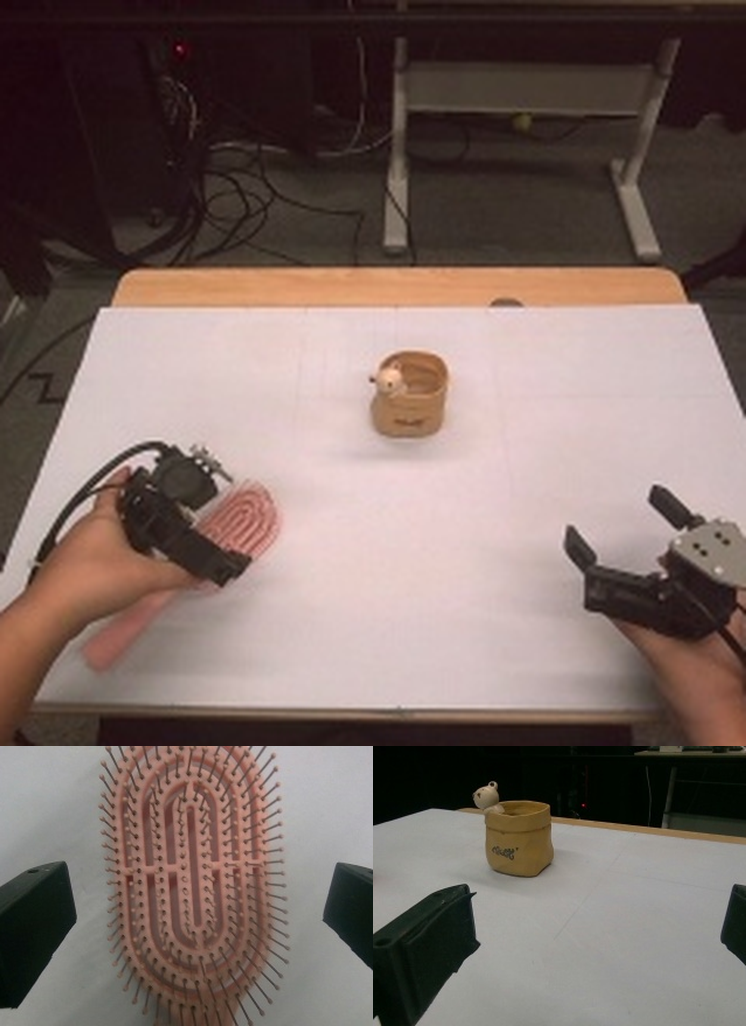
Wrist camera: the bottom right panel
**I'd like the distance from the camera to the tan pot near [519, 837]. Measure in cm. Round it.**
I'd say 29 cm.

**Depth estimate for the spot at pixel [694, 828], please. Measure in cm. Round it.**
I'd estimate 156 cm.

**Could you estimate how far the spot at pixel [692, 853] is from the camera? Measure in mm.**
Close to 345 mm.

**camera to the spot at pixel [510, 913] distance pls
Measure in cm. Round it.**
Around 25 cm.

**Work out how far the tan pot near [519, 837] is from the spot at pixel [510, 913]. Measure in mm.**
Just about 88 mm.

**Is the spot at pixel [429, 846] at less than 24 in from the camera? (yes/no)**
Yes

